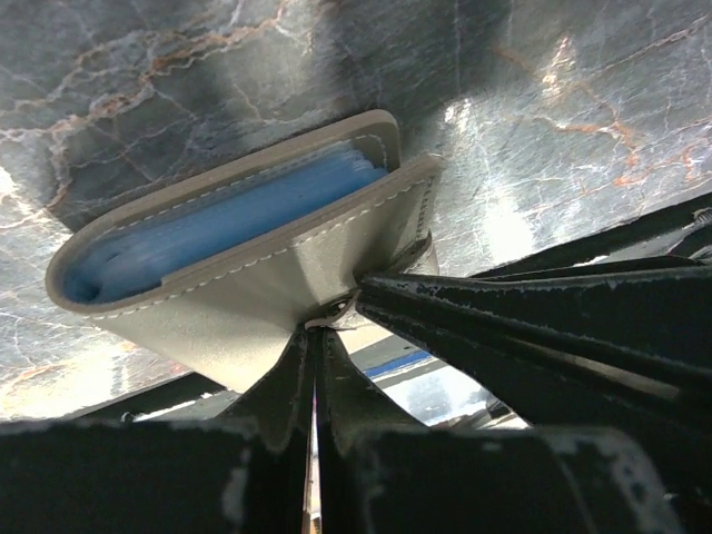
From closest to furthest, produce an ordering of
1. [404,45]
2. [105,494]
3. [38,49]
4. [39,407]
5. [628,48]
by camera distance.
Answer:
1. [105,494]
2. [38,49]
3. [404,45]
4. [628,48]
5. [39,407]

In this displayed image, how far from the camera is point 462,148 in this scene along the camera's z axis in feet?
0.380

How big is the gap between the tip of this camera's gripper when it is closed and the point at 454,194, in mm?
57

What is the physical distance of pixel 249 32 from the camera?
69 mm

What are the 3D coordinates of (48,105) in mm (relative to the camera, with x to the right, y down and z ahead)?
(-45, -24, 66)

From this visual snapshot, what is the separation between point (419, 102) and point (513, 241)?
0.103m

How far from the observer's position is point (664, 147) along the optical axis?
156mm

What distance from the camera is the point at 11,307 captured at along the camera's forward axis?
106 mm

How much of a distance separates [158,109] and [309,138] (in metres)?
0.028

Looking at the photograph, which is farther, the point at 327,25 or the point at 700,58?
the point at 700,58

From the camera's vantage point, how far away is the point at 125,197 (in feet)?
0.292

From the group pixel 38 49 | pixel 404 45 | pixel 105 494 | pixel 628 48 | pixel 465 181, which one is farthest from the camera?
pixel 465 181

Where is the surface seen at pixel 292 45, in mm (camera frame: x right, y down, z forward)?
(-10, -34, 73)

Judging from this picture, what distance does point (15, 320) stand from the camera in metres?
0.112

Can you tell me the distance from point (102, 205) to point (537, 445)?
8.5 cm

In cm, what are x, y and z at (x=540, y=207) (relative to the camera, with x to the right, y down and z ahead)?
(6.0, -2.0, 16.3)

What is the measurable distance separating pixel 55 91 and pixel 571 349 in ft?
0.288

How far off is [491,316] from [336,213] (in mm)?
35

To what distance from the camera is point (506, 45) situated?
3.56 inches

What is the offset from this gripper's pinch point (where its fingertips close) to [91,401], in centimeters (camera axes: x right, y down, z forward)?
(-8.9, 3.3, 2.9)

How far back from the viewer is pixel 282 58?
0.075 metres

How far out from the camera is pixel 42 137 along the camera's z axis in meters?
0.071

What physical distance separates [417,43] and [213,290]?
58mm

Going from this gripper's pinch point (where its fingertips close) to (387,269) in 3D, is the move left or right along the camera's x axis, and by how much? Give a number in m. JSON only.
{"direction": "right", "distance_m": 0.021}

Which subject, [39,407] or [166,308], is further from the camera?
[39,407]

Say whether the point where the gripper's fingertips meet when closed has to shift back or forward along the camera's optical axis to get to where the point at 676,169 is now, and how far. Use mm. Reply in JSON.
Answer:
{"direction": "forward", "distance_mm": 28}

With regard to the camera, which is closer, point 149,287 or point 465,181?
point 149,287
